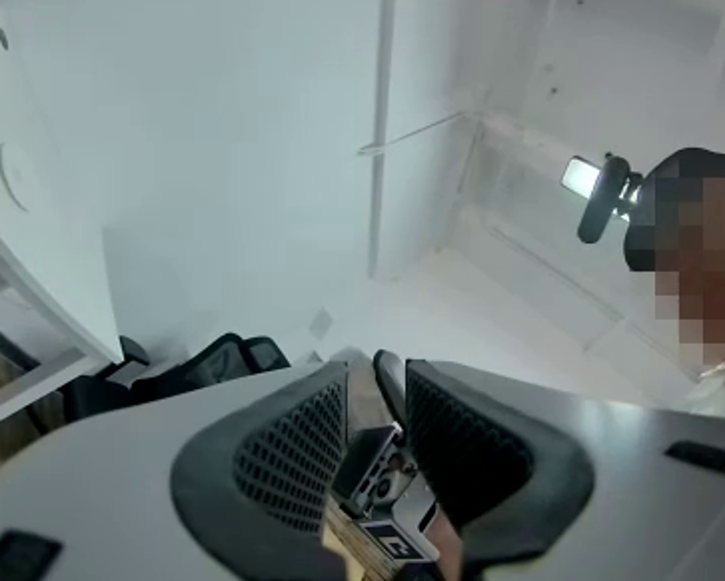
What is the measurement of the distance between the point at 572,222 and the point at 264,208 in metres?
2.164

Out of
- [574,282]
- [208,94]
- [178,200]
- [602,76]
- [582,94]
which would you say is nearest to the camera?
[208,94]

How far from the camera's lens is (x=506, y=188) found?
2.220 metres

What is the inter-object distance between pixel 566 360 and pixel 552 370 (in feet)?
0.592

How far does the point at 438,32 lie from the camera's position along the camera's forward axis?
1.192 meters

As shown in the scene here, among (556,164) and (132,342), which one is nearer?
(132,342)

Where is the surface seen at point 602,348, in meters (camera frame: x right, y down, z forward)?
(2.010, 0.607, 2.210)

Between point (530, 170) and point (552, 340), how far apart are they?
1489 mm

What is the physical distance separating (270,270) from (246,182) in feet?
1.971

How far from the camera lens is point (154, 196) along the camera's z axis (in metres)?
1.017

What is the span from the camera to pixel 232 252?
1.461 meters

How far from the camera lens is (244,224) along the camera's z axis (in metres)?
1.388

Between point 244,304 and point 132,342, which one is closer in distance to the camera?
point 132,342

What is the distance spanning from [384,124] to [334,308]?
150.6cm

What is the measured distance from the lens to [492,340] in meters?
2.429

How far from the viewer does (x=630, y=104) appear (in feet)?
4.211

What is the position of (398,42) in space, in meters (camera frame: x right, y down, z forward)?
(0.160, -1.165, 1.105)

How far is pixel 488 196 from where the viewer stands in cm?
239.8

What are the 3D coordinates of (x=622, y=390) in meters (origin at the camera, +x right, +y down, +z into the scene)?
(2.181, 1.003, 2.143)

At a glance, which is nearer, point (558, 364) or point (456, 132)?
point (456, 132)

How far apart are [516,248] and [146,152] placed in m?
2.603

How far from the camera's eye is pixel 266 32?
817 mm

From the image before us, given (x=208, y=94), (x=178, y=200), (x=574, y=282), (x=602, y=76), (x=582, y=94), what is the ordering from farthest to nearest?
1. (x=574, y=282)
2. (x=582, y=94)
3. (x=602, y=76)
4. (x=178, y=200)
5. (x=208, y=94)
